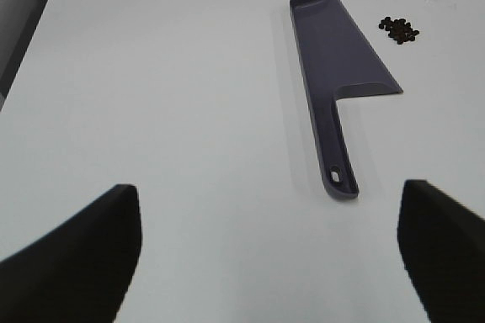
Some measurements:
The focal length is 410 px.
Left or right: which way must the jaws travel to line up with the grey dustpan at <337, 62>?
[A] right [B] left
A
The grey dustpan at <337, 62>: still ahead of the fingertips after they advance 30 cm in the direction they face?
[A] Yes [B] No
A
